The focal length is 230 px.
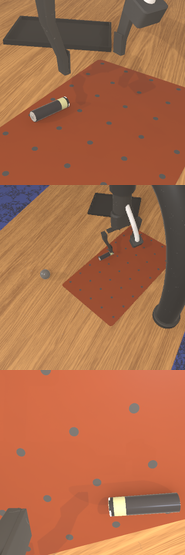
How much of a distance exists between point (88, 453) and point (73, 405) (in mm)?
45

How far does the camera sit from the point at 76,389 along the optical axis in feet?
0.61

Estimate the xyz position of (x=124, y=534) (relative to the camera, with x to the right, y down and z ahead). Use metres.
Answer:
(0.035, 0.078, 0.248)

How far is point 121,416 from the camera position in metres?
0.19

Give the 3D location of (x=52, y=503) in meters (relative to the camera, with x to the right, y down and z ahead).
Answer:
(-0.041, 0.043, 0.236)

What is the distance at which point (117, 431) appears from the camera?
200 mm

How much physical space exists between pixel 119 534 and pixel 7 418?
165 mm

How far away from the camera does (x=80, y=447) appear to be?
0.21 m

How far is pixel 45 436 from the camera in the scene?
205 millimetres

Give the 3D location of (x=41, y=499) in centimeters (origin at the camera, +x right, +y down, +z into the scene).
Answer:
(-5.3, 3.8, 23.4)

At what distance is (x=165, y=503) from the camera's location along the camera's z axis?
0.21m

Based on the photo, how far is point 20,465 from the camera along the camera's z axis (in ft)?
0.72

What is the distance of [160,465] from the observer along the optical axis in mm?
211

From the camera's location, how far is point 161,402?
0.19m
